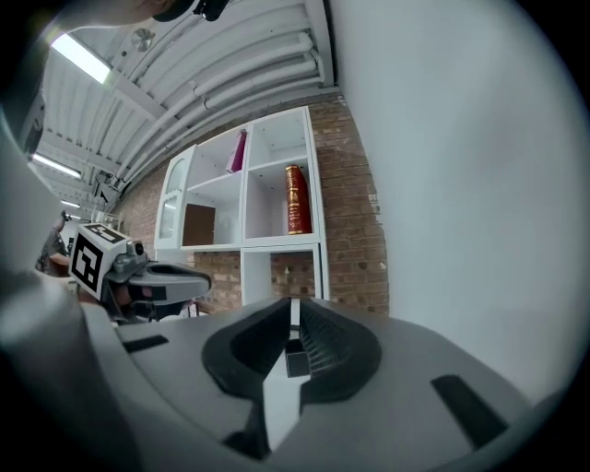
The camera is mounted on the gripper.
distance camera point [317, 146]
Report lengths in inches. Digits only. 32.5
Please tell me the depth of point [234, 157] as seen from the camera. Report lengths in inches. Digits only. 21.8
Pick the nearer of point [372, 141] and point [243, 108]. point [372, 141]
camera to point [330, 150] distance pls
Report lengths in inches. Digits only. 31.4
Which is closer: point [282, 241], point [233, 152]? point [282, 241]
